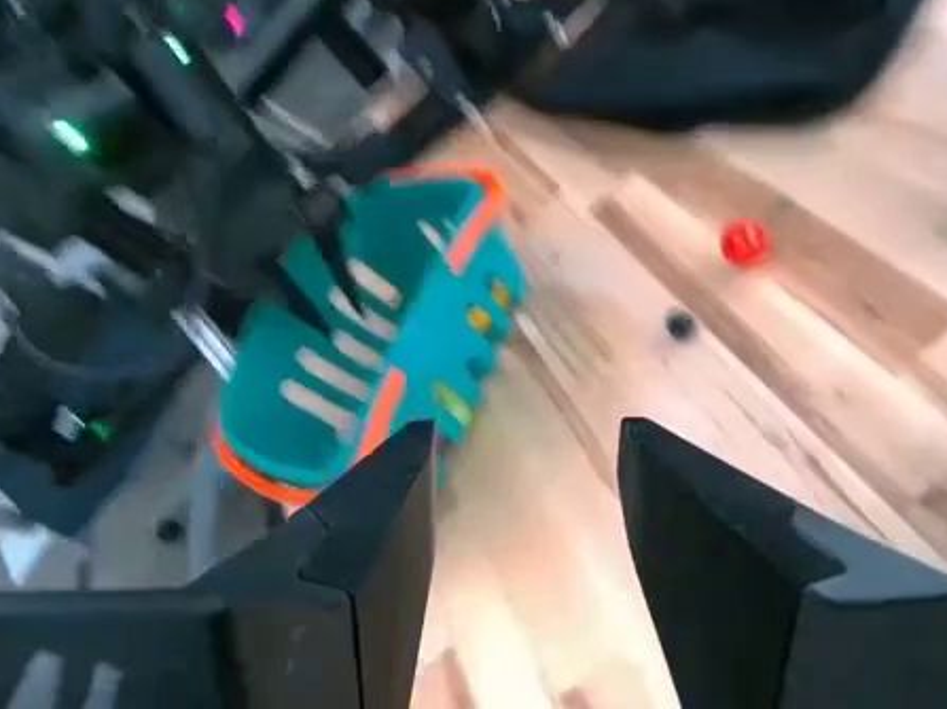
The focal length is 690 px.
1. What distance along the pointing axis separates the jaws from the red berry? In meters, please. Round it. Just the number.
0.29
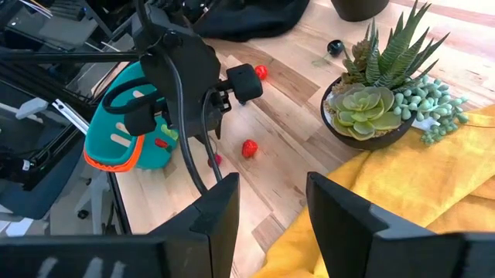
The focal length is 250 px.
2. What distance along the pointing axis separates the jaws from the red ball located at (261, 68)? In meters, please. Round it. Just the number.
0.36
